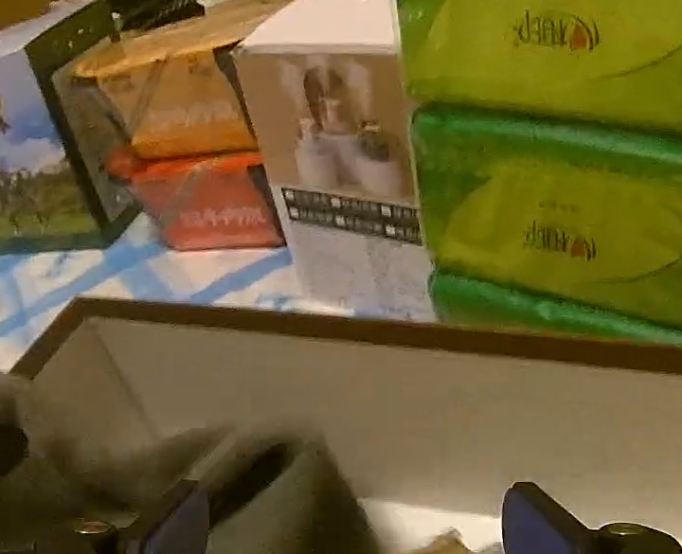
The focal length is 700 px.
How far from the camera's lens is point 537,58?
25.1cm

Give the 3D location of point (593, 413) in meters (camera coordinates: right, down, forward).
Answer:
(0.090, 0.048, 0.239)

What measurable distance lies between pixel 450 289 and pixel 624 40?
149mm

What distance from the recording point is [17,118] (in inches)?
21.55

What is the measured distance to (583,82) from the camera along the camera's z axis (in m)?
0.244

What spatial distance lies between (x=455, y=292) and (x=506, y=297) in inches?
1.06

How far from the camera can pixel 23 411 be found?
0.624ft

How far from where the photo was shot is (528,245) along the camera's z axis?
0.295m

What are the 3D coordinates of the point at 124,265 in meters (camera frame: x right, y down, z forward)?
(-0.183, -0.011, 0.580)

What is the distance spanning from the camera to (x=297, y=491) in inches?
10.16

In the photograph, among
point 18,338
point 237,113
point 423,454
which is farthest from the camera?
point 18,338

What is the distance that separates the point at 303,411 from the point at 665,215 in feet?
0.559

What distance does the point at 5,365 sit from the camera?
503 mm

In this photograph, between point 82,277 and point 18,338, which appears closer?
point 18,338

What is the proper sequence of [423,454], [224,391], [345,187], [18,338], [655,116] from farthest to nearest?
[18,338] > [345,187] > [224,391] > [423,454] > [655,116]

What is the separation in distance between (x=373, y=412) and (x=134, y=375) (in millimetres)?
127

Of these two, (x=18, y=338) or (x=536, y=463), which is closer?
(x=536, y=463)

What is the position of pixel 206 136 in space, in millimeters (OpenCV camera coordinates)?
(-96, -101, 498)

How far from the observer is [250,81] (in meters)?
0.389

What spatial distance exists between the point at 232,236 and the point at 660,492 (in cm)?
38.3

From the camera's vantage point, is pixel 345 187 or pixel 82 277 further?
pixel 82 277

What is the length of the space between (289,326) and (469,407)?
0.252 ft

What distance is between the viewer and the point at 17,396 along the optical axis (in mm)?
192
